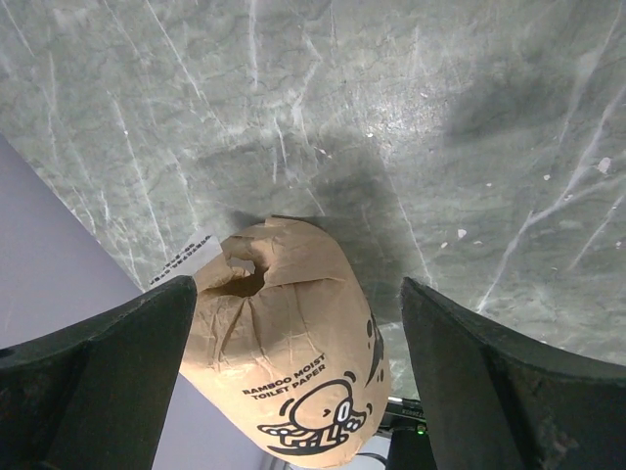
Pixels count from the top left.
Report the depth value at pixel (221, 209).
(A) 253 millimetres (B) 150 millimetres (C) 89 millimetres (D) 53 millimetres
A

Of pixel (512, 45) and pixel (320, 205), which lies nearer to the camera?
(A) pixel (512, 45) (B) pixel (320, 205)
A

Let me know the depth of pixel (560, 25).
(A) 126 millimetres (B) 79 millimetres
A

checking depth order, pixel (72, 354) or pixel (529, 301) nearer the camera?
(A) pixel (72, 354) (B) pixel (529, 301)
A

